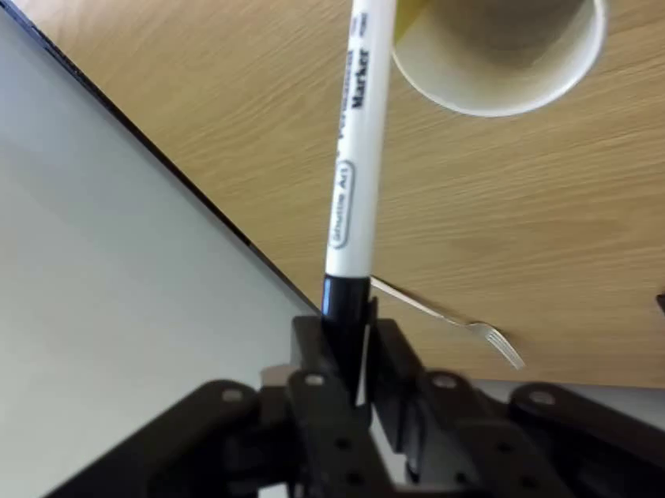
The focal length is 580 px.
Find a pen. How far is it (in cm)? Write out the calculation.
Position in the image: (341, 332)
Edge pixels: (332, 194), (377, 198)
Size in the image = sqrt((377 - 332)^2 + (198 - 194)^2) = 45 px
Actual size: about 1.2 cm
Distance from the camera = focal length * actual size / size in the image = 580 * 1.2 / 45 = 15.5 cm
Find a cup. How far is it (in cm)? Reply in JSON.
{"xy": [492, 56], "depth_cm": 34.7}
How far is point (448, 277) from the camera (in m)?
0.637
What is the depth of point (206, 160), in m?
0.671
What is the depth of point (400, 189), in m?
0.559
